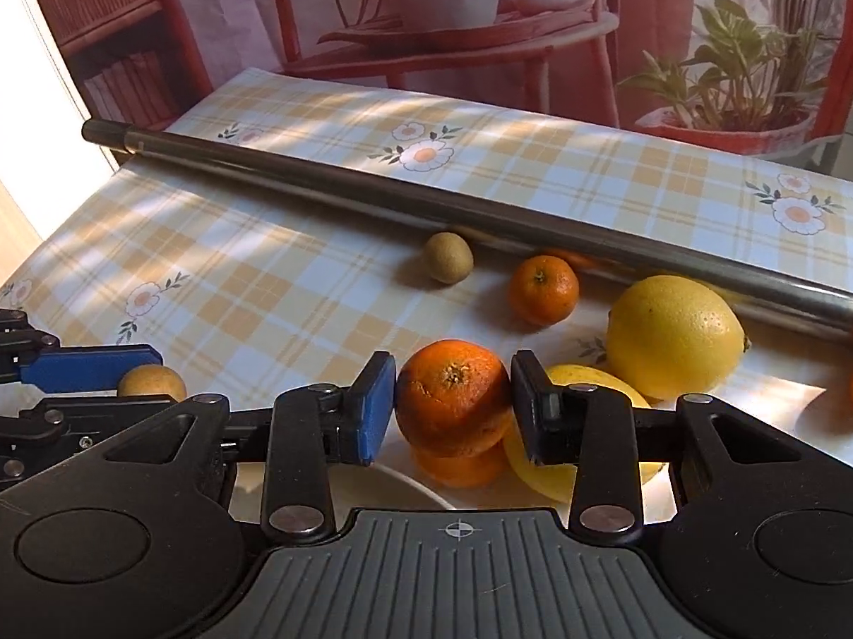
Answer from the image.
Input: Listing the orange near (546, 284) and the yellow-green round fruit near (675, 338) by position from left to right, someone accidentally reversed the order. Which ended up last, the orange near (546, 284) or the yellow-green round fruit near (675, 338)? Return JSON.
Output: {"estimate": "the orange"}
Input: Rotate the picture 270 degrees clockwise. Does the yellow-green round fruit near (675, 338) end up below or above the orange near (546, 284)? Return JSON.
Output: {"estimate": "above"}
